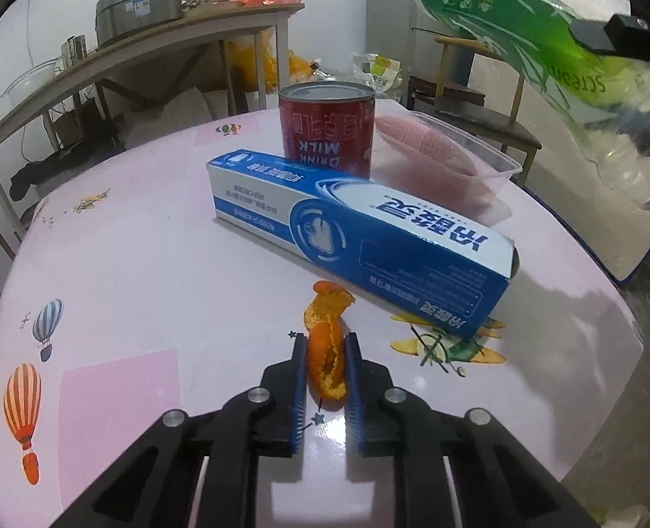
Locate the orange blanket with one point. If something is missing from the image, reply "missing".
missing
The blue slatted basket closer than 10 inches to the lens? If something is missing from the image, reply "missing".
missing
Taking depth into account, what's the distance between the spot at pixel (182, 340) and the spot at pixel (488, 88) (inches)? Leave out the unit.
73.0
